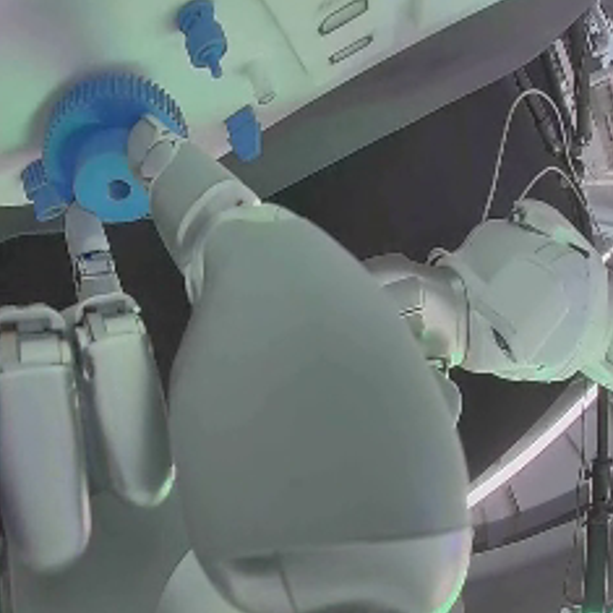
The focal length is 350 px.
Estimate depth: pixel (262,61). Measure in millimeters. 161 millimeters.
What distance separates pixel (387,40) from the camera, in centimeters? 18.9 centimeters.
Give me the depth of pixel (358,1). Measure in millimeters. 131 millimeters.
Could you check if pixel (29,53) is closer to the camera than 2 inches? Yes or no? No.
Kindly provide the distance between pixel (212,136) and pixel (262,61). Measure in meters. 0.081 meters.
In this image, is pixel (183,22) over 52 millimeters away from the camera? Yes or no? Yes.
